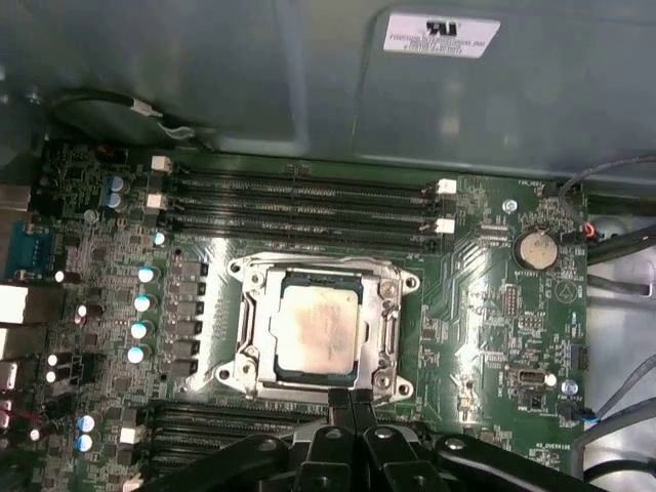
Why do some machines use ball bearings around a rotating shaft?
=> They reduce friction so the shaft can turn smoothly with less wear.
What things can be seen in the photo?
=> There is a green motherboard with a processor, memory slots, a coin battery and small capacitors, along with some cables, a white label and a black gripper.
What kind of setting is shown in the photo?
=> It is the inside of a metal computer case with a green circuit board mounted in it.
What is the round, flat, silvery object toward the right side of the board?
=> A coin cell battery
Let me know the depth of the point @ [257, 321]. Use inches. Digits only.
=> 8.2
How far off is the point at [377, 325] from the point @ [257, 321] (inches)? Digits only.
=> 2.4
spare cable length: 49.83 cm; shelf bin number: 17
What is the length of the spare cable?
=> 49.83 cm
